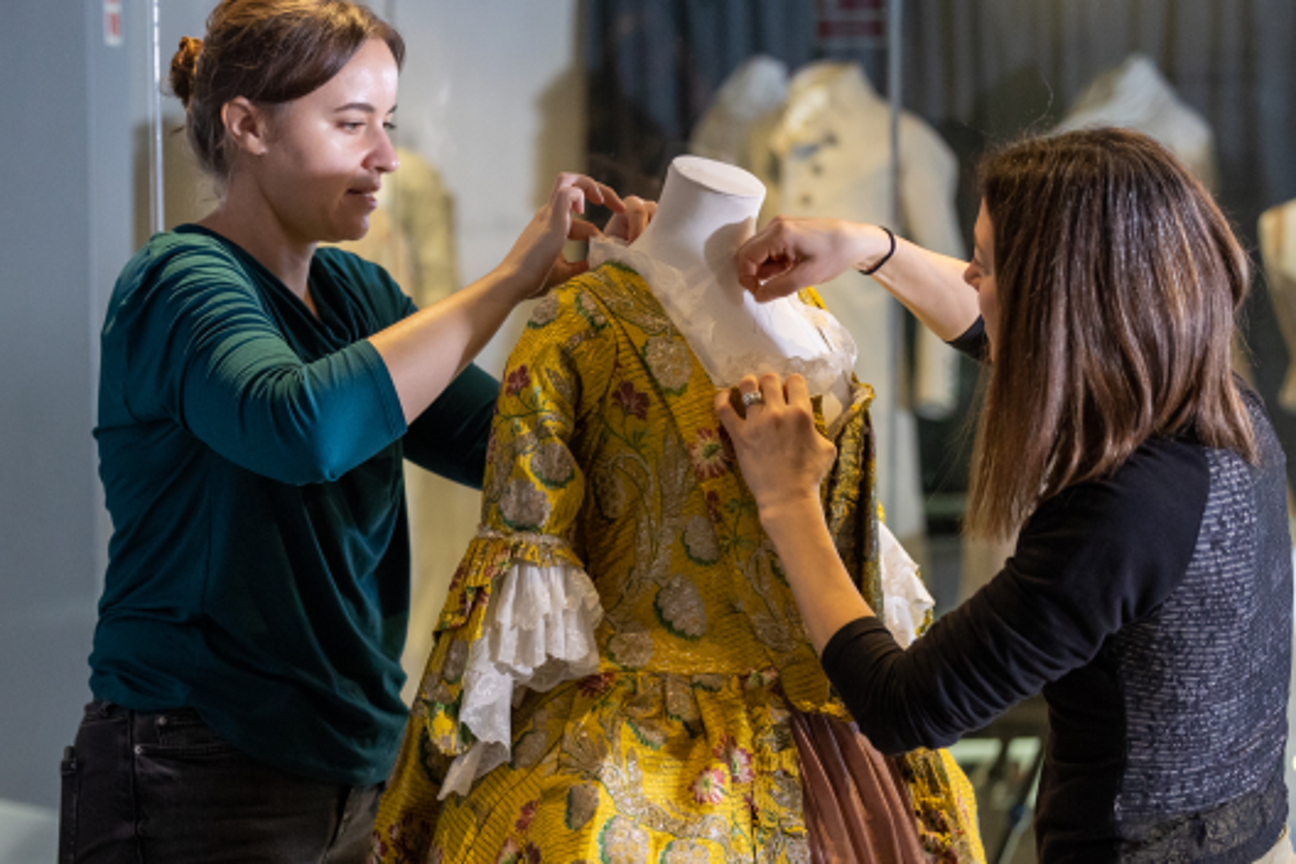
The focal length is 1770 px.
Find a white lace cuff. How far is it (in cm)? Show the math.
Pixel: (524, 656)
Opposite edges: (443, 798), (573, 568)
Size in the image = sqrt((573 - 443)**2 + (798 - 568)**2) = 264 px
Real size ~ 27.0 cm
Depth = focal length * real size / size in the image = 1770 * 27.0 / 264 = 181.0 cm
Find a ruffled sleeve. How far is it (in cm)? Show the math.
Pixel: (521, 548)
Opposite edges: (467, 789), (575, 283)
Size in the image = sqrt((575 - 467)**2 + (789 - 283)**2) = 517 px
Real size ~ 53.0 cm
Depth = focal length * real size / size in the image = 1770 * 53.0 / 517 = 181.5 cm
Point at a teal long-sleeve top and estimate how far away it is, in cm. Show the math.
Pixel: (263, 501)
Opposite edges: (244, 251), (283, 767)
Size in the image = sqrt((283 - 244)**2 + (767 - 251)**2) = 517 px
Real size ~ 59.3 cm
Depth = focal length * real size / size in the image = 1770 * 59.3 / 517 = 203.0 cm
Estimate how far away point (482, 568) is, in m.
1.81
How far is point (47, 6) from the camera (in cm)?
294.2
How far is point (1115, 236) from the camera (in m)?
1.70
